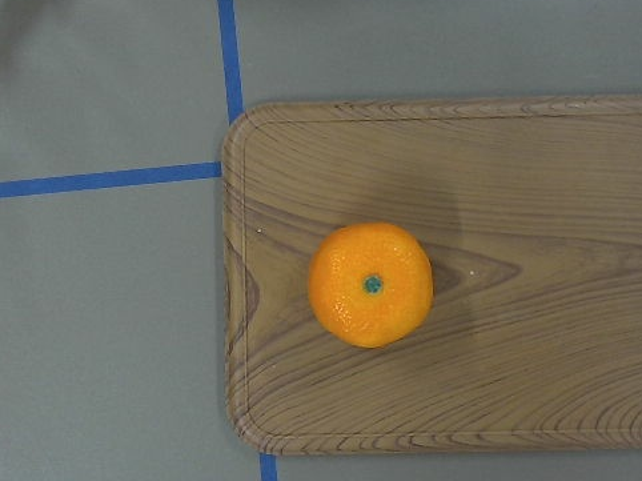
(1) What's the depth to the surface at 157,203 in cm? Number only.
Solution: 39.2
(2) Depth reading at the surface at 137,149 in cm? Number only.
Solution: 39.2
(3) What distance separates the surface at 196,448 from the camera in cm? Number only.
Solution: 38.8
